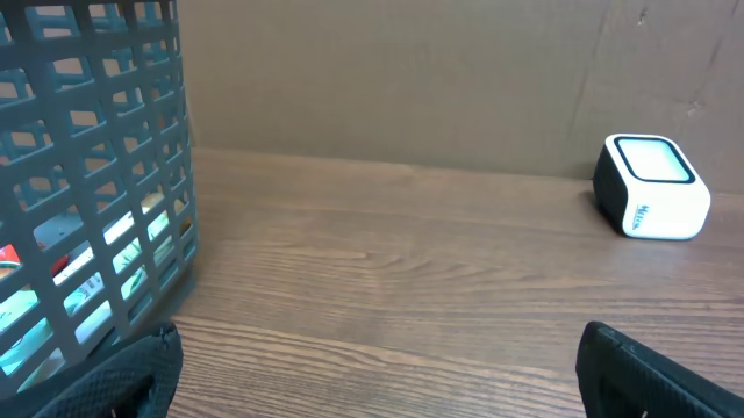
**Question:** Determine whether the basket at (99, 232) is positioned to the right of the gripper in the frame.
**Answer:** Nope.

**Question:** Along the line the hand is pointing, how far ahead of the fingertips does the basket lie?
**Answer:** Approx. 0.114 m.

